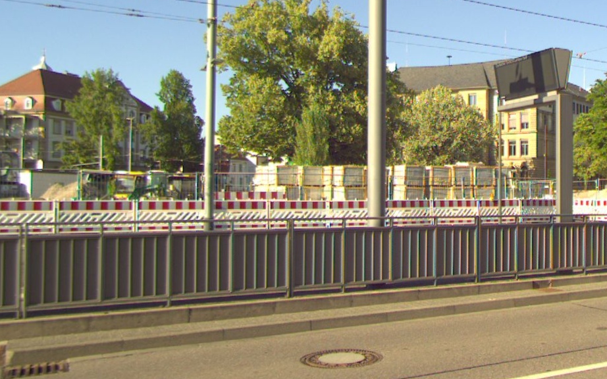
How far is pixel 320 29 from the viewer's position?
6331 centimetres

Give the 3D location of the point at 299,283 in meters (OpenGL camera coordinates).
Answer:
(-0.03, -1.11, -8.22)

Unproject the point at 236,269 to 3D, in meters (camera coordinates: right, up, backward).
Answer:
(-0.78, -0.92, -8.13)

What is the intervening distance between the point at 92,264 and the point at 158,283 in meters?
0.71

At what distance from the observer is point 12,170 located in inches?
1118

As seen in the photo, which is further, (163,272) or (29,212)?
(29,212)

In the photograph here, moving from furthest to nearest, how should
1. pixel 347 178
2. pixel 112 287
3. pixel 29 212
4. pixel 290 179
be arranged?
1. pixel 290 179
2. pixel 347 178
3. pixel 29 212
4. pixel 112 287

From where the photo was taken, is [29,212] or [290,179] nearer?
[29,212]

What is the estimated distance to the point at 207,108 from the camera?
18581 millimetres

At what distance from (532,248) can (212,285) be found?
4.85 meters

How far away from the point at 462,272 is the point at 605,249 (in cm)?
291

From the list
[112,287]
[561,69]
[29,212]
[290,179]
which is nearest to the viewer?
[112,287]

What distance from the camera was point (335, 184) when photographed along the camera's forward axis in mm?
26691

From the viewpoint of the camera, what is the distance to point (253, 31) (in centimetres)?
6241

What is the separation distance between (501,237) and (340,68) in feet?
182

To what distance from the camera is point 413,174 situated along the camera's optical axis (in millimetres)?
26210

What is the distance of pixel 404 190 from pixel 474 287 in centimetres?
1725

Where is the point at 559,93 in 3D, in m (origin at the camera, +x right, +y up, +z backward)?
(4.14, 1.50, -9.97)

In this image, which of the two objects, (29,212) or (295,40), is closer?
(29,212)

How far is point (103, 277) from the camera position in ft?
24.9

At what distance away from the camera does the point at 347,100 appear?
63997 millimetres

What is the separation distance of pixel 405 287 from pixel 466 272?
1.11m

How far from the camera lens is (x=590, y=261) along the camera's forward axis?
1004 centimetres
